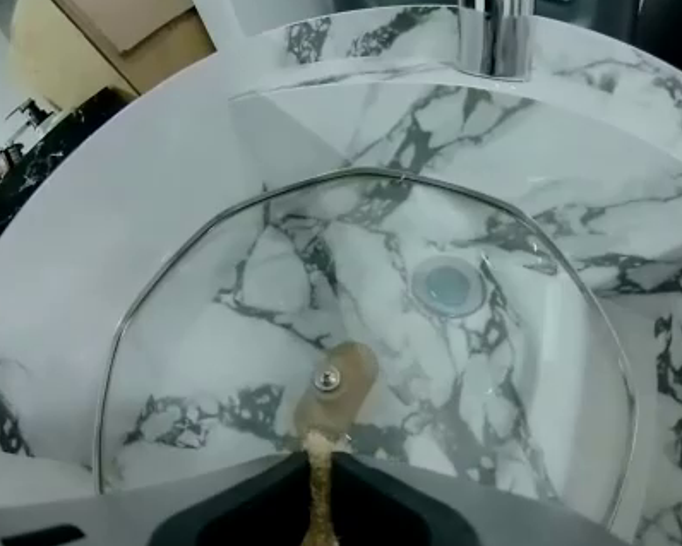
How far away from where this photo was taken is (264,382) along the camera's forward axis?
0.174 m

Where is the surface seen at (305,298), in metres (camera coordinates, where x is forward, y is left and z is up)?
(0.216, 0.029, -0.021)

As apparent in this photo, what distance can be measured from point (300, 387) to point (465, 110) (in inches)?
8.09

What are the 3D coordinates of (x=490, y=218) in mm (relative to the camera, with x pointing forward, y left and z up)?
(184, -112, 44)

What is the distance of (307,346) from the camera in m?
0.188

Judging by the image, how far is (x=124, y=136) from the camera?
13.3 centimetres

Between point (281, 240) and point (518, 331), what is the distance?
22.6cm

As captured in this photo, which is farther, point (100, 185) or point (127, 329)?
point (127, 329)

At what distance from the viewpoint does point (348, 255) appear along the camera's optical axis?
0.778 ft

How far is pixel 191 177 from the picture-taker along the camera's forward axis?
0.189m

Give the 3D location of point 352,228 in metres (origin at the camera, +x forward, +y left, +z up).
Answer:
(0.259, -0.011, 0.044)

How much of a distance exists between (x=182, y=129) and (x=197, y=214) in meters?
0.070

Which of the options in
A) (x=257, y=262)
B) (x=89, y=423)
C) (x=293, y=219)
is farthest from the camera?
(x=293, y=219)

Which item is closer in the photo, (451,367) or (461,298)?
(451,367)

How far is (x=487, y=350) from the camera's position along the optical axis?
0.163m

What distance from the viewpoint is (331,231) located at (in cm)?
26.1

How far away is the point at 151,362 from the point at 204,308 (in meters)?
0.070

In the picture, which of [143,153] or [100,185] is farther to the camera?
[143,153]

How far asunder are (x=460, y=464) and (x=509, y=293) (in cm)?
13.2

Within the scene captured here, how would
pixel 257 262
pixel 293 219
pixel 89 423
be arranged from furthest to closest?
pixel 293 219 > pixel 257 262 > pixel 89 423

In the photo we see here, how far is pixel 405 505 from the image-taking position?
5.3 centimetres

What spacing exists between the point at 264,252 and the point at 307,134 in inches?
4.70

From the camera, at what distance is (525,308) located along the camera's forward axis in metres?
0.177
